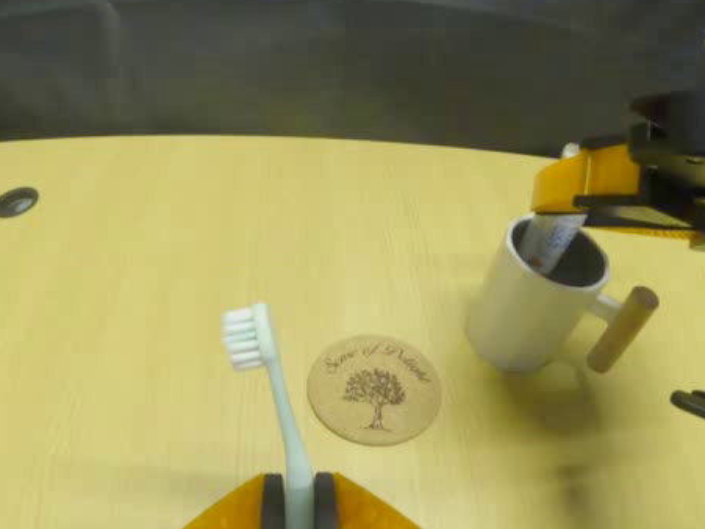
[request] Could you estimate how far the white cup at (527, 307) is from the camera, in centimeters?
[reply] 32.1
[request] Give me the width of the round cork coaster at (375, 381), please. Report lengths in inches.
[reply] 3.8
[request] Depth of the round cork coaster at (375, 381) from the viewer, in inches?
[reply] 14.0
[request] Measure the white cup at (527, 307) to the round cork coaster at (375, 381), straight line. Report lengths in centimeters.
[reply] 12.5
